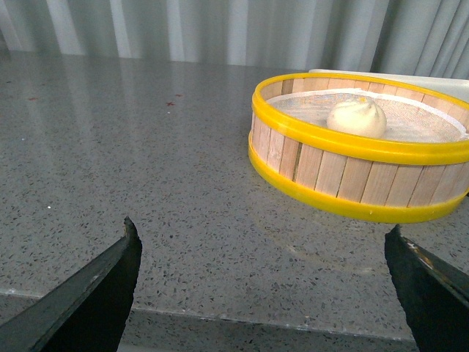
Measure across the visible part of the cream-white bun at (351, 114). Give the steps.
Real size ≈ 5.3 cm
Edge pixels: (332, 110), (386, 121)
Apparent size = sqrt((386 - 332)^2 + (121 - 110)^2) = 55 px
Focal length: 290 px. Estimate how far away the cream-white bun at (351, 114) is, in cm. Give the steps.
Depth = focal length * real size / apparent size = 290 * 5.3 / 55 = 27.9 cm
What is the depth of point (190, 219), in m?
0.224
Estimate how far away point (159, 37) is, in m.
0.743
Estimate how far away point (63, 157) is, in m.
0.299
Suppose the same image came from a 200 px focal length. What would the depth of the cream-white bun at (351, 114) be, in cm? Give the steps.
Depth = focal length * real size / apparent size = 200 * 5.3 / 55 = 19.3 cm
